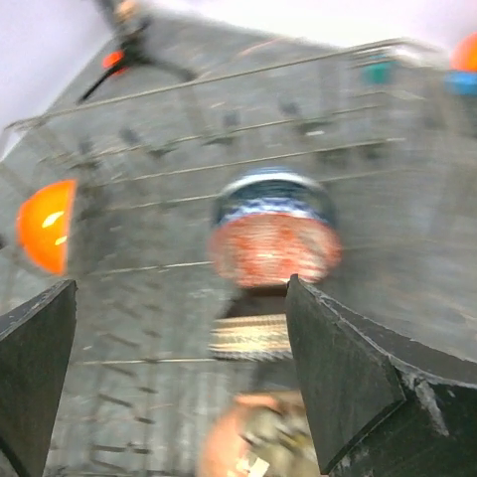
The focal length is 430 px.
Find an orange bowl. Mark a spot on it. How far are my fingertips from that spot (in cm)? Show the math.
Where the fingertips would meet: pixel (180, 288), depth ≈ 15.0 cm
Orange bowl: pixel (45, 216), depth ≈ 47.1 cm
Forward = object depth − fingertip depth = 47.1 − 15.0 = 32.1 cm
Right of the fingertips ≈ -15.2 cm
Down from the fingertips ≈ -4.3 cm
Total distance = √(forward² + right² + down²) = √(32.1² + (-15.2)² + (-4.3)²) = 35.8 cm
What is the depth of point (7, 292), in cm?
60.5
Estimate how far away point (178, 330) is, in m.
0.497
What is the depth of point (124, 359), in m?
0.502
